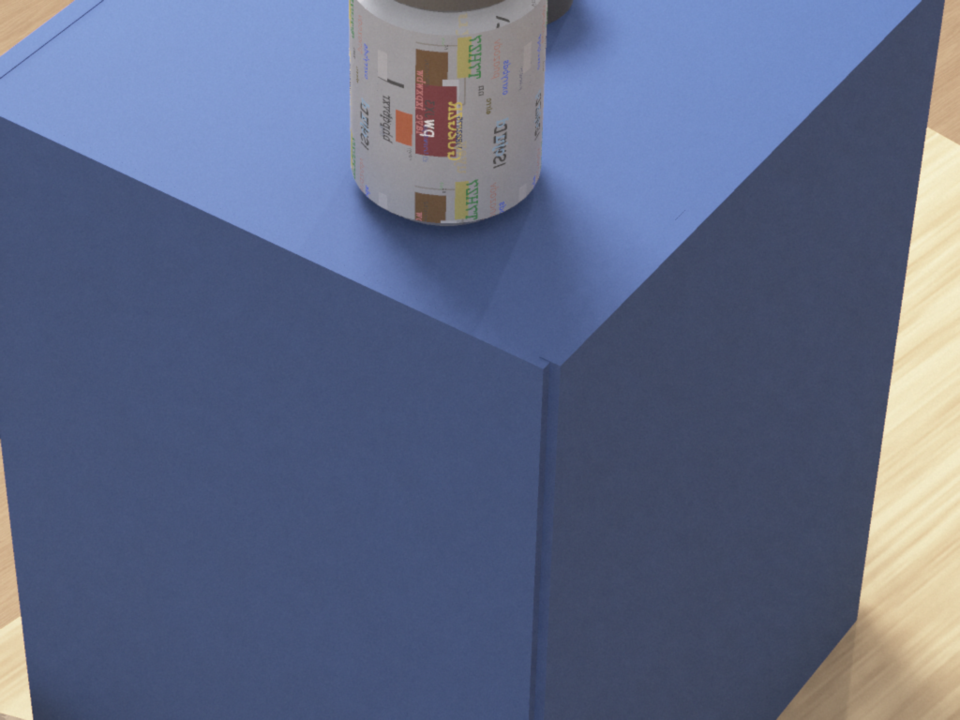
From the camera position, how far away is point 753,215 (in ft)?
3.374

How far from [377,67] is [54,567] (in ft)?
0.973

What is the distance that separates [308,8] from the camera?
1.074 metres

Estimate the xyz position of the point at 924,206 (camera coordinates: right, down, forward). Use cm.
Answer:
(21.1, -7.3, 151.3)

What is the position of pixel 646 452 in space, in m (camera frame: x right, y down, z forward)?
(0.054, 0.030, 1.032)

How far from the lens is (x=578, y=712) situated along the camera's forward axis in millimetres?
1075

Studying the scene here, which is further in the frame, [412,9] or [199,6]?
[199,6]

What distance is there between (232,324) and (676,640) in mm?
217

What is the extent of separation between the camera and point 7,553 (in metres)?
2.632

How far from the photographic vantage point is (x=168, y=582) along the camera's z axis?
1128mm

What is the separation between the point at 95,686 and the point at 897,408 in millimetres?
404

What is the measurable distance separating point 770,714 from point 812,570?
67mm

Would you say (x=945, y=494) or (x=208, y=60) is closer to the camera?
(x=208, y=60)

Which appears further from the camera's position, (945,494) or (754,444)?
(945,494)

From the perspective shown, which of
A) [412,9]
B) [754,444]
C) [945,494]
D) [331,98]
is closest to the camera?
[412,9]

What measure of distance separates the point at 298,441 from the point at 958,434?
0.452m

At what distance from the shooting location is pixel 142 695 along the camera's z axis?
1181 millimetres

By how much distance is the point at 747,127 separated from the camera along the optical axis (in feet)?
3.379

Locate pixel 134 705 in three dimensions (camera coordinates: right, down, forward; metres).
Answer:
(-0.129, 0.129, 1.189)

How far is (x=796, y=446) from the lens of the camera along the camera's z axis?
1159 mm

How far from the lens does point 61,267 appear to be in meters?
1.056

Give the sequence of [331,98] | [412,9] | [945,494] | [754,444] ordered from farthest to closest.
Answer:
1. [945,494]
2. [754,444]
3. [331,98]
4. [412,9]

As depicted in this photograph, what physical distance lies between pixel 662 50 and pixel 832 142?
6.4 centimetres
